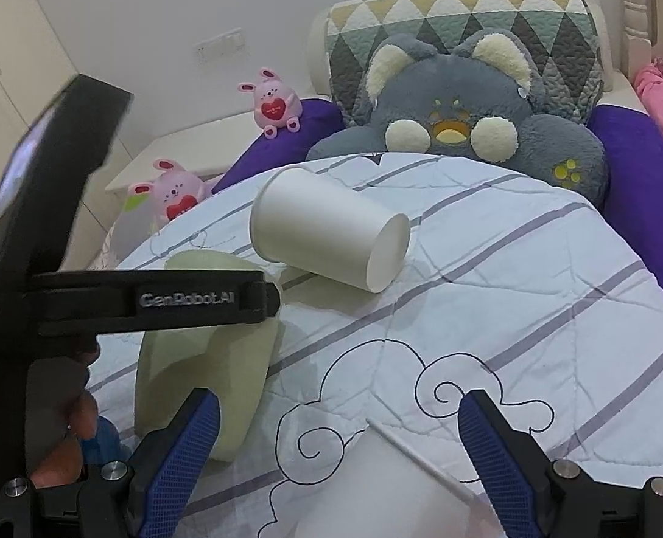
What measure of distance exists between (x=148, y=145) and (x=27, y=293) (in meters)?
1.93

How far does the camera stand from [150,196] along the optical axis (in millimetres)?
590

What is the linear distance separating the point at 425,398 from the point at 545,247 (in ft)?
0.42

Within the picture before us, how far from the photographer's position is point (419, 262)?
243 mm

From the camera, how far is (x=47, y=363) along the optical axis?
0.09 meters

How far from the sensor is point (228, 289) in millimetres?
136

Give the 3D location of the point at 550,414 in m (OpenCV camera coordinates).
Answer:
(0.107, 0.069, 0.150)

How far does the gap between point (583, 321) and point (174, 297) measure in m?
0.20

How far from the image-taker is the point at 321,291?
25.4cm

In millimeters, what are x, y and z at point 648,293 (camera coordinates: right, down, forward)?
(193, 11, 169)

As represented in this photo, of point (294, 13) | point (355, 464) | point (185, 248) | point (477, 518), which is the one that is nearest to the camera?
point (477, 518)

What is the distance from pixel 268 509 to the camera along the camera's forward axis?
0.16 meters

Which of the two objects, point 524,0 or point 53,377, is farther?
point 524,0

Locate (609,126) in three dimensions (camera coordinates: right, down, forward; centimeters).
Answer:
(51.0, -27.7, 51.7)

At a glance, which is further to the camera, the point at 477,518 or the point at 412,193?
the point at 412,193

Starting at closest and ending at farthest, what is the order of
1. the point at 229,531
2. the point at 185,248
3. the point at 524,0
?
the point at 229,531 < the point at 185,248 < the point at 524,0

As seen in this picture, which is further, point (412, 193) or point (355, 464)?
point (412, 193)

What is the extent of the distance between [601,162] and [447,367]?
55.8 cm

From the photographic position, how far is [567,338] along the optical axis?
0.17 m

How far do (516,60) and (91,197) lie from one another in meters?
1.92

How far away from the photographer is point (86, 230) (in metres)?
1.64

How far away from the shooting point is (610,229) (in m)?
0.21

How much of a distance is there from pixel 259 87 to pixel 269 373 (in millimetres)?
743
